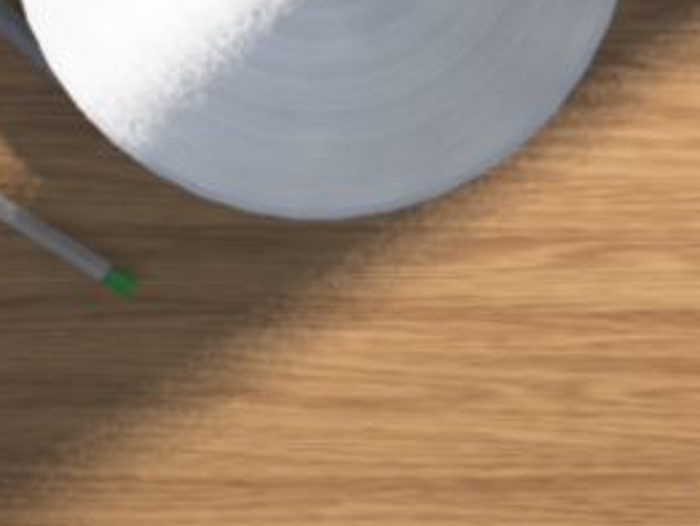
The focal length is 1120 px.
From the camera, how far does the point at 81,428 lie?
0.468 m

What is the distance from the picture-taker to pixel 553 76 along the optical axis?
0.331 meters

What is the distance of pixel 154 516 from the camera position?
49.2 cm

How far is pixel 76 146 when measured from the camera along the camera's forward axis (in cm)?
40.4

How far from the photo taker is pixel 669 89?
396 mm

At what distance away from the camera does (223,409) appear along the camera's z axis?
18.25 inches

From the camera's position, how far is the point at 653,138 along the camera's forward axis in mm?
405
